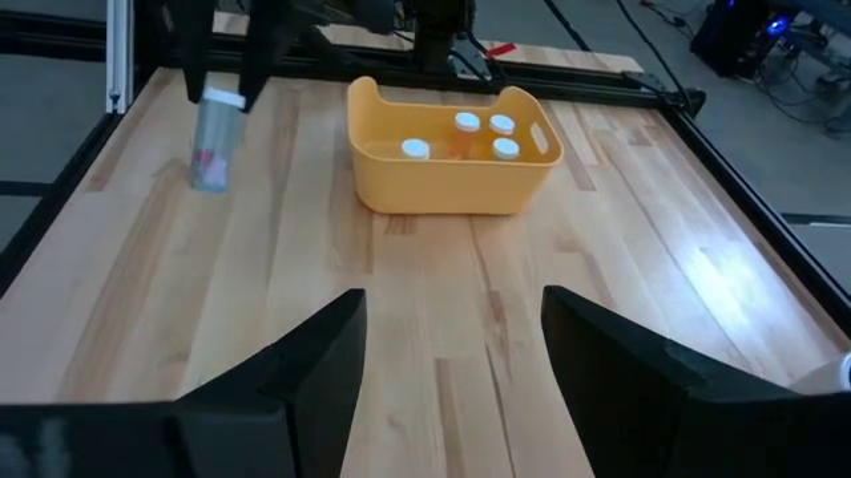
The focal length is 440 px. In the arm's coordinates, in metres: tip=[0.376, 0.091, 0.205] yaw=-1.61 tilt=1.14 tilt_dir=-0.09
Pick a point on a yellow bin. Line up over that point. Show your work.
Yellow bin: at (452, 186)
Where the gripper would land: below the image
Gap right in the image ≈ 0.032 m
Gap up in the image ≈ 0.247 m
Image right, in the arm's axes = (cos(yaw), sin(yaw)) = (cos(-1.61), sin(-1.61)) = (-0.039, -0.999)
Image up, in the arm's axes = (-sin(yaw), cos(yaw)) = (0.999, -0.039)
Move = gap right × image right + gap up × image up = 0.032 × (-0.039, -0.999) + 0.247 × (0.999, -0.039) = (0.246, -0.042) m
Target = tip + move = (0.376, 0.091) + (0.246, -0.042) = (0.622, 0.049) m
Distance to move = √(0.246² + (-0.042)²) = 0.250 m
Already lined up (within 0.02 m)? 0.250 ≥ 0.02, so no
